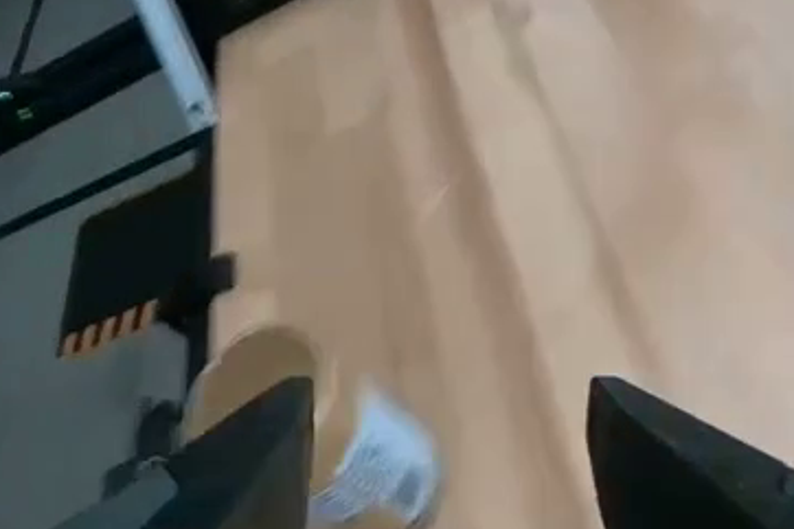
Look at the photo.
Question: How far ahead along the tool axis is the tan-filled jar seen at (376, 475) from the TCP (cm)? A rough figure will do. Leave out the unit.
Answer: 13

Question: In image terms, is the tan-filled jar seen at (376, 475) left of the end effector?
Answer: Yep

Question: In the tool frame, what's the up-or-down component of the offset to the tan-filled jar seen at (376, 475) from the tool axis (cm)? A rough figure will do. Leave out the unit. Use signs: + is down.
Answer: 11

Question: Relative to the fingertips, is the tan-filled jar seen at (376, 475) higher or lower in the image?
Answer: Lower

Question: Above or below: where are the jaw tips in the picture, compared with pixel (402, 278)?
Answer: Below

